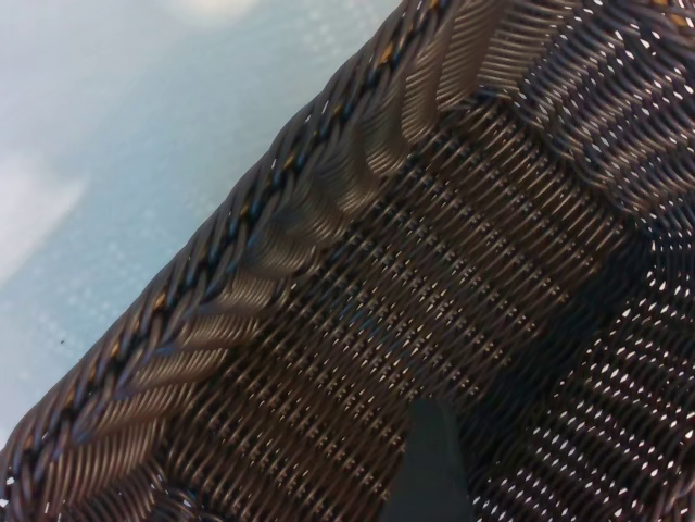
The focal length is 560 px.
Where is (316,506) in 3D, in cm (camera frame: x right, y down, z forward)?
(-1.9, 13.2, 28.7)

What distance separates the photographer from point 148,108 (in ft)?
0.88

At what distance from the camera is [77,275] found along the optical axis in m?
0.27

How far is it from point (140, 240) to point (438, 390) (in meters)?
0.17

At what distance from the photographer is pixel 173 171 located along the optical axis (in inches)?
10.72

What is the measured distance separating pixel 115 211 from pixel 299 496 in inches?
6.62

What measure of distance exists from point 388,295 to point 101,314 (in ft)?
0.46

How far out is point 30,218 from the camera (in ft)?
0.88

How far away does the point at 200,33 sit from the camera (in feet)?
0.88

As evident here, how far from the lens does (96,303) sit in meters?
0.27

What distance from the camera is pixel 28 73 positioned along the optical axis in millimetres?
261

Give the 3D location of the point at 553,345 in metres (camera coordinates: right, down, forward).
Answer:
(0.103, 0.051, 0.291)

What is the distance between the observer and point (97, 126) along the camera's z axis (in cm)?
26.6

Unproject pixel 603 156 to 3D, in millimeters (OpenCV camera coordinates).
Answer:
(121, -44, 274)

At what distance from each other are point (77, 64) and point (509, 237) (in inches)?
8.79

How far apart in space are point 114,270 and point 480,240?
0.18 meters

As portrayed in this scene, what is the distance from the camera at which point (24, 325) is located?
27.1 cm

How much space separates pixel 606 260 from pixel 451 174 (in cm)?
9.3
